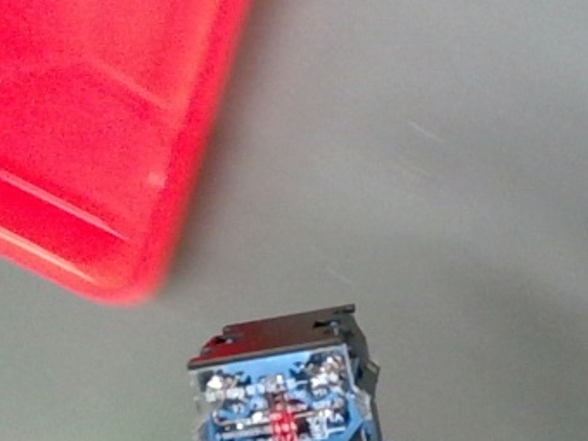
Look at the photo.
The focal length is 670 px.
**Question:** For this image, determine the depth of pixel column 159, row 256.
A) 35.7 centimetres B) 374.6 centimetres C) 171.2 centimetres D) 78.2 centimetres
**Answer:** A

**Question:** Which of pixel column 35, row 393 and pixel column 542, row 346 is at the front, depth-wise?
A) pixel column 542, row 346 B) pixel column 35, row 393
**Answer:** A

**Question:** Which sits in front relative to the camera, pixel column 211, row 381 or pixel column 324, row 151?
A) pixel column 211, row 381 B) pixel column 324, row 151
**Answer:** A

**Question:** What depth would a depth sensor at the camera report for pixel column 253, row 374?
A) 13.9 centimetres B) 6.7 centimetres
**Answer:** A

**Question:** Checking: how far is pixel column 234, row 191 from my camera right now?
A) 23.5 centimetres B) 64.4 centimetres C) 32.9 centimetres D) 46.0 centimetres
**Answer:** C

**Question:** For the log: distance between pixel column 35, row 393 and pixel column 234, row 191?
A) 21.3 centimetres B) 14.3 centimetres
**Answer:** A

